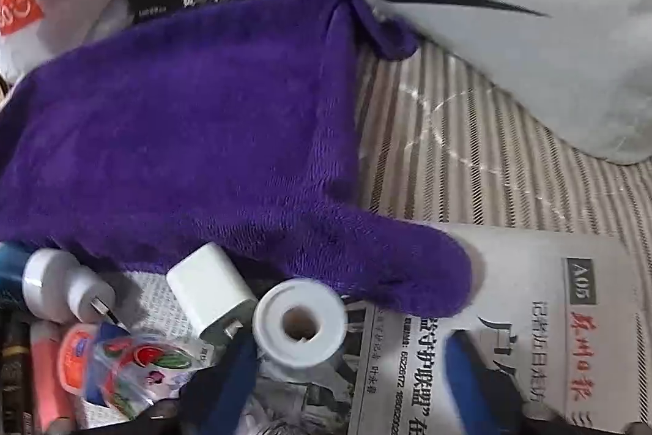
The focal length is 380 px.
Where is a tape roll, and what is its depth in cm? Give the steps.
Pixel: (301, 319)
Edge pixels: (258, 343), (342, 304)
Span in pixels = √((342 − 258)² + (343 − 304)²) = 93 px
Actual span ≈ 2.9 cm
Depth = focal length × actual span / span in pixels = 380 × 2.9 / 93 = 11.8 cm
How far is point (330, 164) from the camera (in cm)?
13.7
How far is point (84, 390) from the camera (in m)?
0.116
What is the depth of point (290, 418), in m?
0.126
